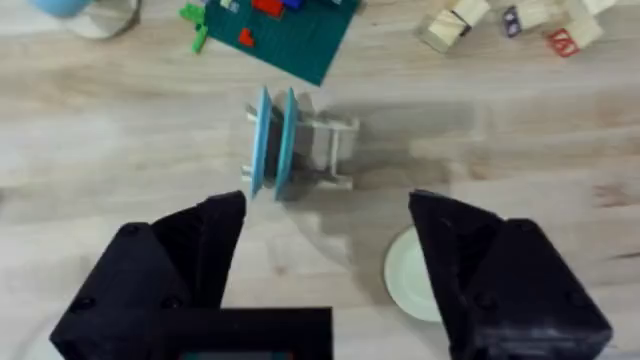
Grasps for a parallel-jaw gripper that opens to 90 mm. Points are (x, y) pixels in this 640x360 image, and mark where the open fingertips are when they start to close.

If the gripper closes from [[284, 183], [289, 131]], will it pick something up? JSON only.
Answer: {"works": false, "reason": "too_narrow"}

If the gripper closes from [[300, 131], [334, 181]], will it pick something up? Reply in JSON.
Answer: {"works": false, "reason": "finger_hits_object"}

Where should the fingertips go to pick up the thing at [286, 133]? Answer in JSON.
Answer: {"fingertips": [[274, 139], [305, 143]]}

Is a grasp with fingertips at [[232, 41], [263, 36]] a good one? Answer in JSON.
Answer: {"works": true}

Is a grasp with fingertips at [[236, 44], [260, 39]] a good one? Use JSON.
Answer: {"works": true}

